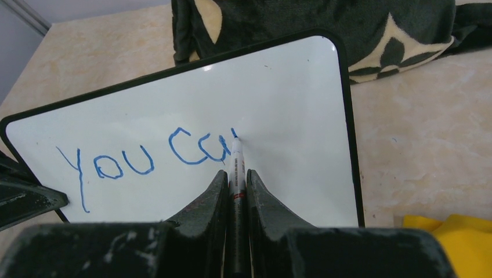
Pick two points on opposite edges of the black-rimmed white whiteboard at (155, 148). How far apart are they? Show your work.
True size ≈ 29.8 cm
Opposite edges: (25, 163), (353, 127)
Size in the image = sqrt((353 - 25)^2 + (163 - 127)^2) = 330 px
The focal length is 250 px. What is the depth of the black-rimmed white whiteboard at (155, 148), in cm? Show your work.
Depth = focal length * true size / size in the image = 250 * 29.8 / 330 = 22.6 cm
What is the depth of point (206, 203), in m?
0.093
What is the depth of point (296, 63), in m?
0.178
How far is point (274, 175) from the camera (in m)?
0.220
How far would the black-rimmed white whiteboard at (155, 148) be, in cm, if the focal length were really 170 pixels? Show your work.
Depth = focal length * true size / size in the image = 170 * 29.8 / 330 = 15.4 cm
